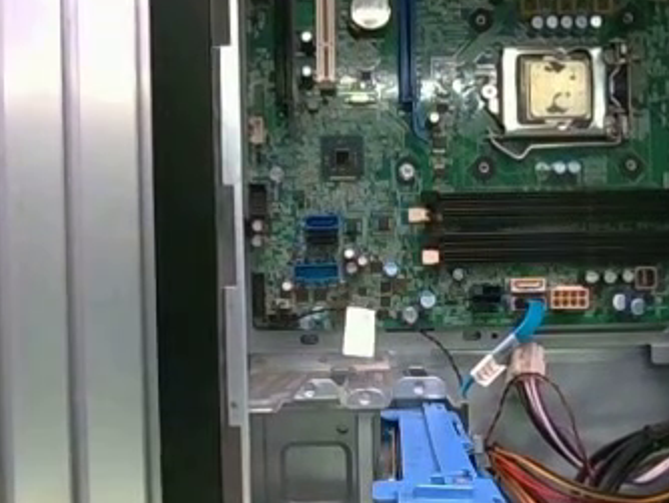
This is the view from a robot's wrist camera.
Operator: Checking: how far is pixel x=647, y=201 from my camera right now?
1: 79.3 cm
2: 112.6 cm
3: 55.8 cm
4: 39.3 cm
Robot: 4
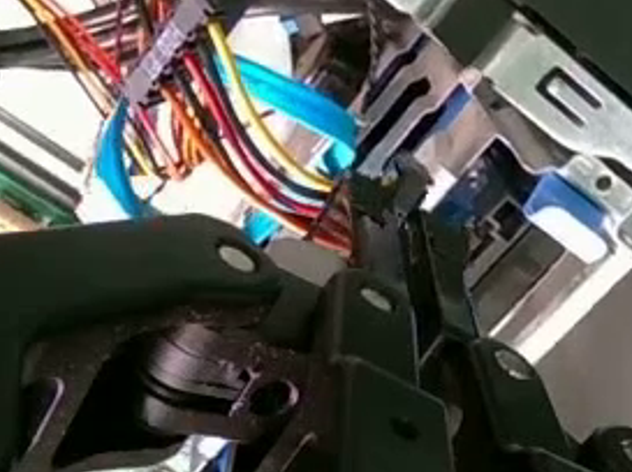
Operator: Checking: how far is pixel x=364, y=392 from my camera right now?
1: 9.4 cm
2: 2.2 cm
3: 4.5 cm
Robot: 1
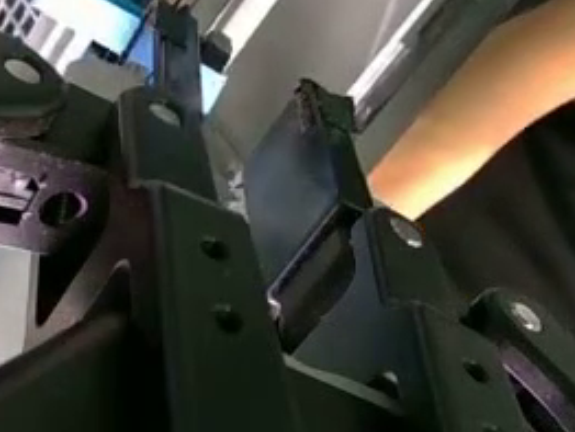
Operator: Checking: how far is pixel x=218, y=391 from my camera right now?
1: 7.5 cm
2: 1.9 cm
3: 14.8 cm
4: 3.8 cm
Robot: 1
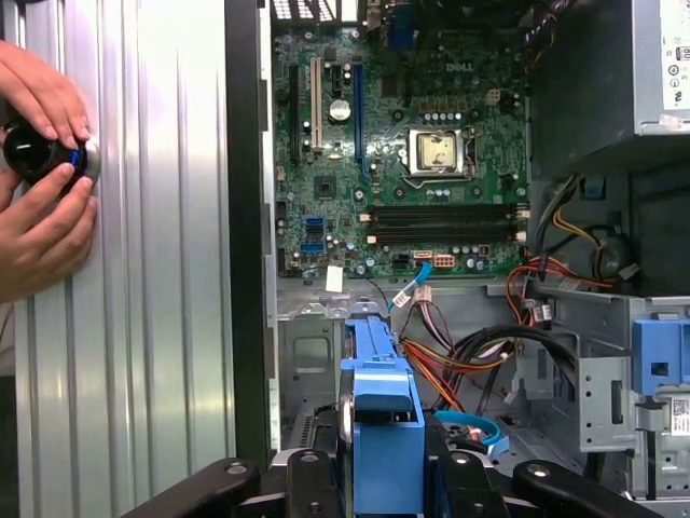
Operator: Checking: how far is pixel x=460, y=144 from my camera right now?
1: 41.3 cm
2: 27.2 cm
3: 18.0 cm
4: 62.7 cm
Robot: 1
